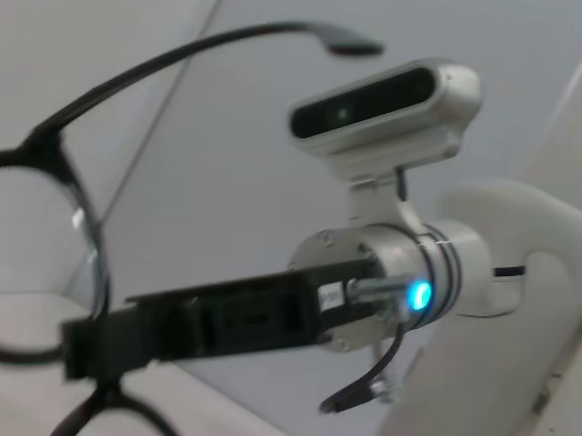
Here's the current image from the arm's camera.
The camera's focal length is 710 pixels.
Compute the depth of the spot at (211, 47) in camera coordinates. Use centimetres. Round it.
Maybe 80 cm.

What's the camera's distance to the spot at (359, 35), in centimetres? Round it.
Maybe 78 cm.

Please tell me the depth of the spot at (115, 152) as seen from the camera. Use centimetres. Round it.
Roughly 77 cm.

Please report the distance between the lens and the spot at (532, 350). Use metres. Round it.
Close to 1.67 m.

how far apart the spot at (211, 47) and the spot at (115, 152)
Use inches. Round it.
My estimate is 6 in.

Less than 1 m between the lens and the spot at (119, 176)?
yes

